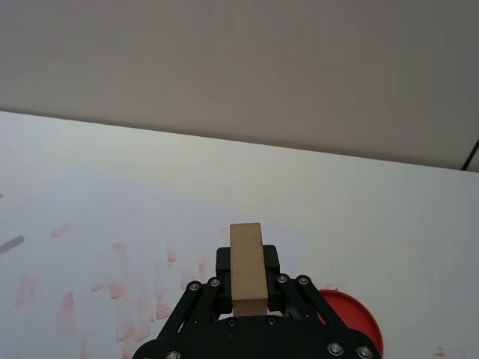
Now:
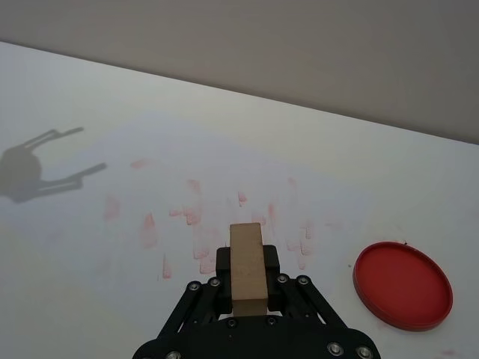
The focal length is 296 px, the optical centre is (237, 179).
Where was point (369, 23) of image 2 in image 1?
[281, 61]
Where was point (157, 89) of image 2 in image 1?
[84, 141]
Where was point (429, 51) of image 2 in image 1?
[342, 84]
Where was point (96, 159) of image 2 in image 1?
[11, 233]
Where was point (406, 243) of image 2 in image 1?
[336, 289]
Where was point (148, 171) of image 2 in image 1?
[70, 240]
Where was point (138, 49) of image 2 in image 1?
[62, 100]
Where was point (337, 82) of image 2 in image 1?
[263, 118]
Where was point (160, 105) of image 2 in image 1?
[86, 159]
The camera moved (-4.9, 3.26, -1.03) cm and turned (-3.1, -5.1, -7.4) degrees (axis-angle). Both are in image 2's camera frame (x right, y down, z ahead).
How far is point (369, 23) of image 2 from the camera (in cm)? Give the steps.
In image 1: (281, 61)
Lens distortion: small
Corrected for the turn = (281, 61) rotated by (3.1, 5.1, 7.4) degrees = (326, 48)
Parallax in x = 326 - 369 = -43 px
Pixels from centre = 326 - 237 = 89 px
Depth = (focal length * move right - pixels from centre * move ahead) / parallax = (296 * (-4.9) - 89 * (-1.03)) / (-43) = (-1450.4 - (-91.67)) / (-43) = -1358.73 / (-43) = 31.6 cm
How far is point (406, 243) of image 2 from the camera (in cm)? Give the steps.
In image 1: (336, 289)
Lens distortion: small
Corrected for the turn = (336, 289) rotated by (3.1, 5.1, 7.4) degrees = (349, 288)
Parallax in x = 349 - 406 = -57 px
Pixels from centre = 349 - 237 = 112 px
Depth = (focal length * move right - pixels from centre * move ahead) / parallax = (296 * (-4.9) - 112 * (-1.03)) / (-57) = (-1450.4 - (-115.36)) / (-57) = -1335.04 / (-57) = 23.4 cm
